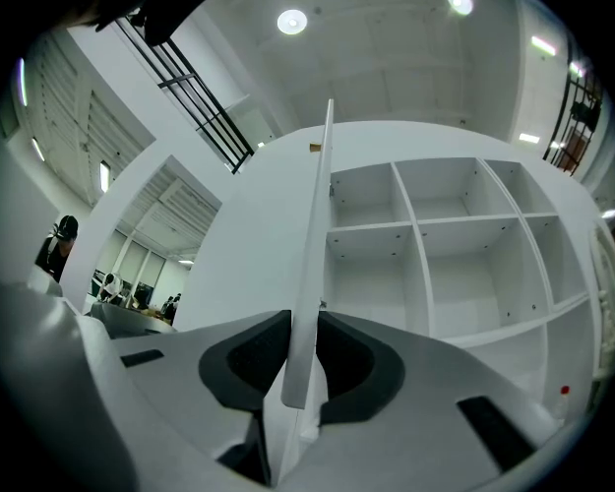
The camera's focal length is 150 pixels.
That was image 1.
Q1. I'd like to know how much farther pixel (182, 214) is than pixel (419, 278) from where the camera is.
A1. 184.1 cm

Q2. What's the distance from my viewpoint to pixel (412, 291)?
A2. 38.8 cm

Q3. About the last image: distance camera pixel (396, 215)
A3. 55.4 cm

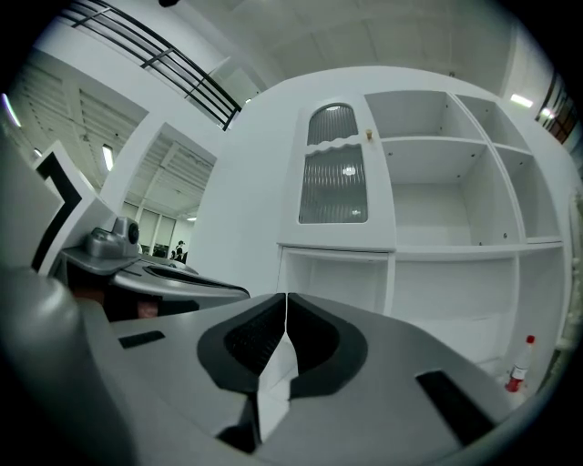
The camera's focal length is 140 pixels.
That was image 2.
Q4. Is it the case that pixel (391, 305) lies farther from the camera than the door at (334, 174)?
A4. no

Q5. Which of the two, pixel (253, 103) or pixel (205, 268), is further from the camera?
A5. pixel (253, 103)

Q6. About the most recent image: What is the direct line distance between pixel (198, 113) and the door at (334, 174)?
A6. 195.8 cm

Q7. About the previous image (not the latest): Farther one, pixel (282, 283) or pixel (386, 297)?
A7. pixel (282, 283)

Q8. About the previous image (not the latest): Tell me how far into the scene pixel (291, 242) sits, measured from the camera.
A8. 83.6 cm

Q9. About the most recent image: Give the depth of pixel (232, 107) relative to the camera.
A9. 183.3 cm

